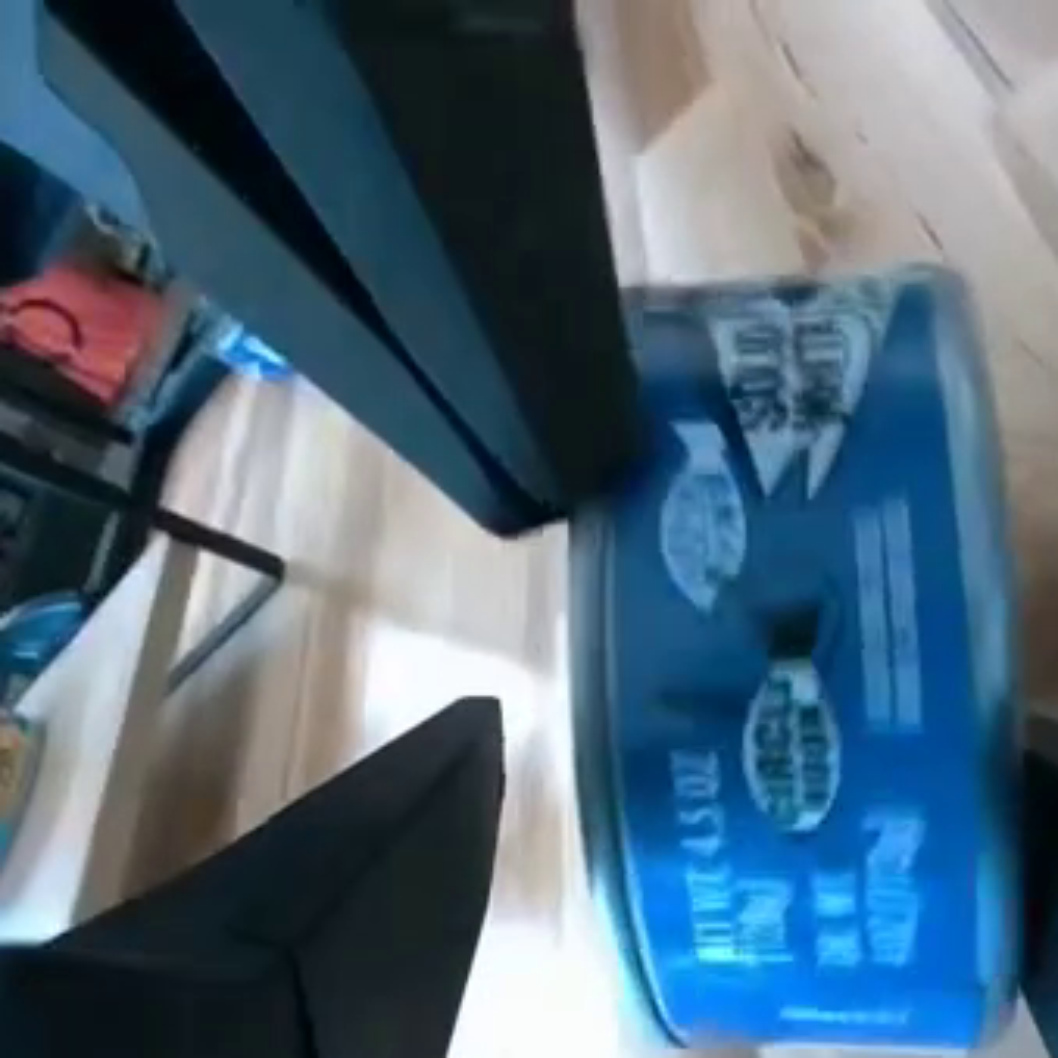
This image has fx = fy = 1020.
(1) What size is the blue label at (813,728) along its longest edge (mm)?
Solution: 65 mm
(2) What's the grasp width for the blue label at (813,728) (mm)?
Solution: 31 mm
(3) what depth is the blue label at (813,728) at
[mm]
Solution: 77 mm
